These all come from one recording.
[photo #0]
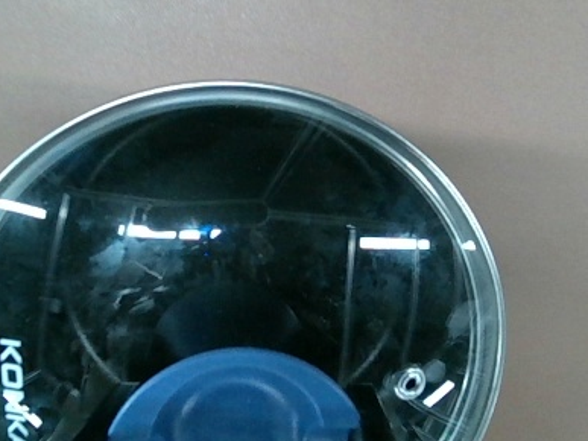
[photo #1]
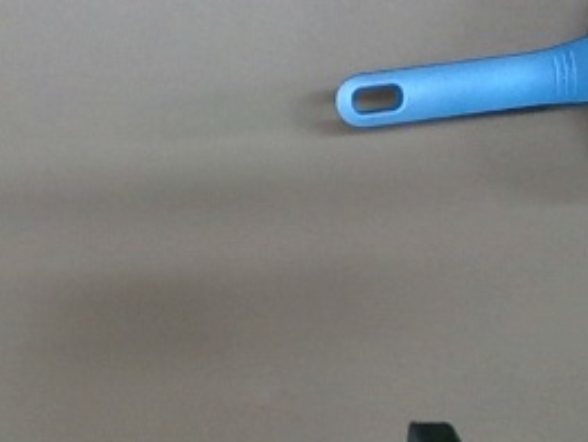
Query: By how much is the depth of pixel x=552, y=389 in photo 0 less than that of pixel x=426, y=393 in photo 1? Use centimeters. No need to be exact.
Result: 33
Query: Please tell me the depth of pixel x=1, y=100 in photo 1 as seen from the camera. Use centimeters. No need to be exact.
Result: 55
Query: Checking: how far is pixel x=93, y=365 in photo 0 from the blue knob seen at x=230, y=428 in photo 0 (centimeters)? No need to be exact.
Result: 6
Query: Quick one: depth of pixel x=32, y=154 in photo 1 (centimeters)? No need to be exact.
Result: 56
